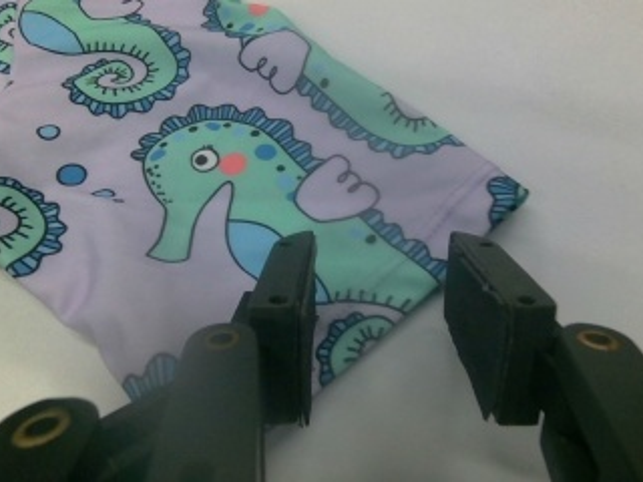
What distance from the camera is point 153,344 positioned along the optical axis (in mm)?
101

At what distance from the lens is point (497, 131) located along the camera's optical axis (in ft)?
0.443

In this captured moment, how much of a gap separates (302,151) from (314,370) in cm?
6.7

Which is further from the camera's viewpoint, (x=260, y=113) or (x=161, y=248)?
(x=260, y=113)

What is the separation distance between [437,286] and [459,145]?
0.141ft

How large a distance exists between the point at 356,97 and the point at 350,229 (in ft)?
0.150

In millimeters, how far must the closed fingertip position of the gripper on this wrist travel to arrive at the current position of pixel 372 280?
5

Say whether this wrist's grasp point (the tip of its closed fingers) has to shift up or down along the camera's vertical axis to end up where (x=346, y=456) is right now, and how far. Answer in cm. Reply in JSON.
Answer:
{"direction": "down", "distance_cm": 4.3}

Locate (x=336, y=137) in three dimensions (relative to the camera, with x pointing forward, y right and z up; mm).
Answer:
(138, 5, 33)

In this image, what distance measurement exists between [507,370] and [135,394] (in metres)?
0.075

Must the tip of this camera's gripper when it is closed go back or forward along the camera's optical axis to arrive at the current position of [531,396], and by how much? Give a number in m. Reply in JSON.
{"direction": "back", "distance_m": 0.043}

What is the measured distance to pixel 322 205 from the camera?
0.129 meters

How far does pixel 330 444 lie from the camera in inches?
4.00

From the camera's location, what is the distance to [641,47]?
144mm

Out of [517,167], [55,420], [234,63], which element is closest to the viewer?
[55,420]

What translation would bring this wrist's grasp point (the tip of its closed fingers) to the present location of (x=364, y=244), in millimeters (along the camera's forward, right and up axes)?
(9, -2, 5)

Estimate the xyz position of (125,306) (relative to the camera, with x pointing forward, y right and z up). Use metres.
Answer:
(0.107, -0.047, -0.016)

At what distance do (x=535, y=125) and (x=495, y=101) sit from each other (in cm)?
1.5

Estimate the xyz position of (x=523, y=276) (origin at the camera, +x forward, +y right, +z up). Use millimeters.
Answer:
(75, 35, -6)

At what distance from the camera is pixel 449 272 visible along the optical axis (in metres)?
0.091

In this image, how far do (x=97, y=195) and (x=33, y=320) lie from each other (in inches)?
1.51

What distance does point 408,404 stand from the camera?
0.339ft

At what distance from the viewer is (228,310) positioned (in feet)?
0.347

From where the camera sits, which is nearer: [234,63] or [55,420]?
[55,420]

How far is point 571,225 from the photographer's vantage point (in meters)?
0.119

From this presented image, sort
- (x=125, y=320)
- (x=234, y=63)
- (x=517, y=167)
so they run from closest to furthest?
(x=125, y=320) < (x=517, y=167) < (x=234, y=63)

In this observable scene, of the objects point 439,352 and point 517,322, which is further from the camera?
point 439,352
